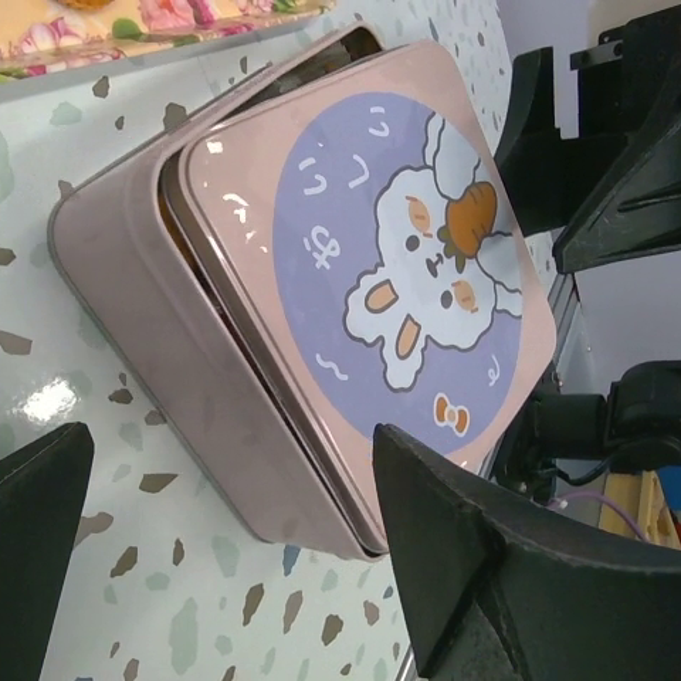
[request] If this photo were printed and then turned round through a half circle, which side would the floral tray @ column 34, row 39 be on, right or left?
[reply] right
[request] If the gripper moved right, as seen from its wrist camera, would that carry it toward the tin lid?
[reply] yes
